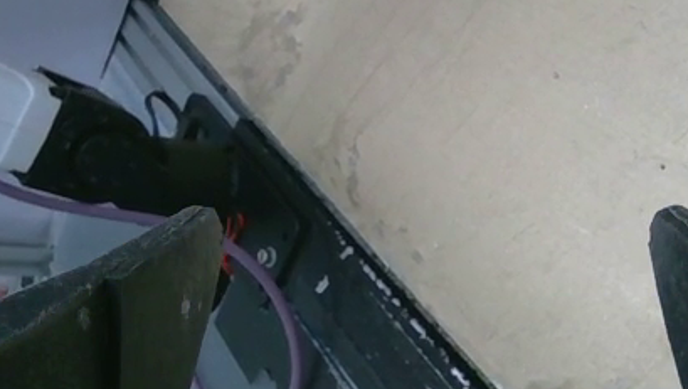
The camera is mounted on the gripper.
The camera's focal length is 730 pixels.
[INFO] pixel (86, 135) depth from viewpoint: 45.5 centimeters
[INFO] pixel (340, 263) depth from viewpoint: 45.3 centimeters
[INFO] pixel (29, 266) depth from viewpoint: 82.3 centimeters
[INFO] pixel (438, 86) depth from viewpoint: 40.6 centimeters
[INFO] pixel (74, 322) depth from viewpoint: 9.8 centimeters
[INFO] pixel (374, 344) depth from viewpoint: 42.2 centimeters
